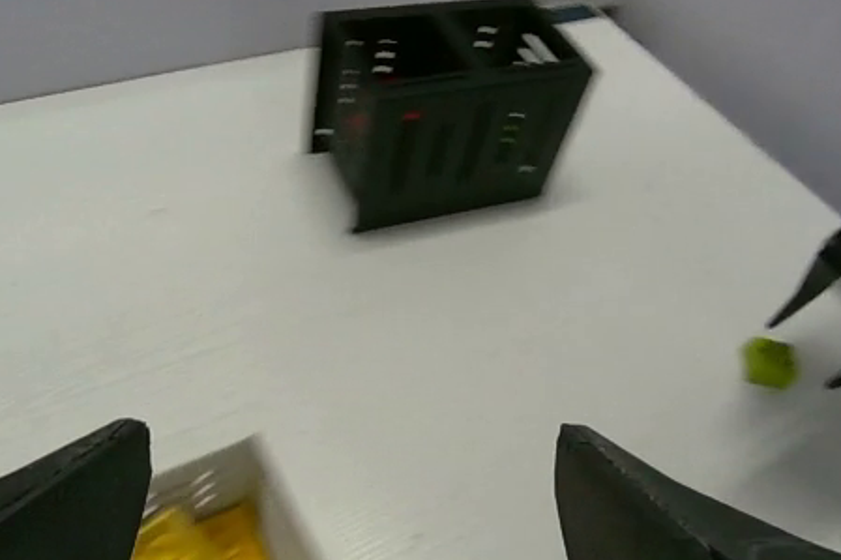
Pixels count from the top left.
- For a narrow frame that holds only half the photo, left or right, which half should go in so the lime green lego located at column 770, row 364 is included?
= right
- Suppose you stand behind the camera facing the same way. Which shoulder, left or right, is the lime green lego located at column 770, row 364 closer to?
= right
